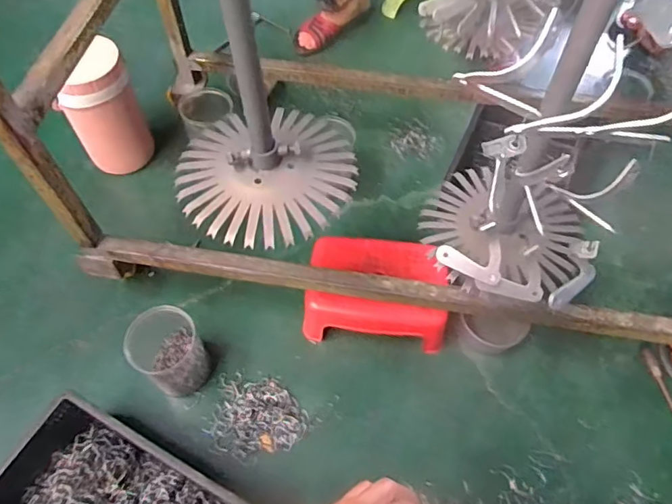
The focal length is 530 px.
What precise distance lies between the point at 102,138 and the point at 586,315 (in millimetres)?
931

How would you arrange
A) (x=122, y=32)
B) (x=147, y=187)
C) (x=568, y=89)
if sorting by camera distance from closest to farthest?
(x=568, y=89) < (x=147, y=187) < (x=122, y=32)

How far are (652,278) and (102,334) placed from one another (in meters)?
1.03

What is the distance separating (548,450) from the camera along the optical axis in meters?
0.84

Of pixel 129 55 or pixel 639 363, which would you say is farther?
pixel 129 55

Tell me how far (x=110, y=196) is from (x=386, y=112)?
0.66m

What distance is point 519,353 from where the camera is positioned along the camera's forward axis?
94.8 cm

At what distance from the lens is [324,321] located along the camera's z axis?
0.89 meters

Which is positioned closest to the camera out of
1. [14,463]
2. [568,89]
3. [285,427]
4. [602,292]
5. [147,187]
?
[568,89]

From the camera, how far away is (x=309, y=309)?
0.88m

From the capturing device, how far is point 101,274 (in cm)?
89.3

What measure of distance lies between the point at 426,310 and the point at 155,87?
116.4cm

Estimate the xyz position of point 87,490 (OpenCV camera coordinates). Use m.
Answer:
(-0.347, 0.333, 0.737)

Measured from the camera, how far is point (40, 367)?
2.985ft

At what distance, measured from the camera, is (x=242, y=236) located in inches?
22.59

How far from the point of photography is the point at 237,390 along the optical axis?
2.876 feet

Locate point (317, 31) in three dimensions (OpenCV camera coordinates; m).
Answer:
(-0.047, -0.558, 1.333)

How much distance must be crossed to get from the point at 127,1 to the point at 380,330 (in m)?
1.13

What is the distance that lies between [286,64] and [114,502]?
82.5 centimetres

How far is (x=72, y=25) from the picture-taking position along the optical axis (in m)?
0.71

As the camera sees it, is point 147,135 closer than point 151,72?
Yes

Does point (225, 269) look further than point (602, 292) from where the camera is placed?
No

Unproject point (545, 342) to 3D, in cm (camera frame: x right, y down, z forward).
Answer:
(37.7, 16.4, 94.9)
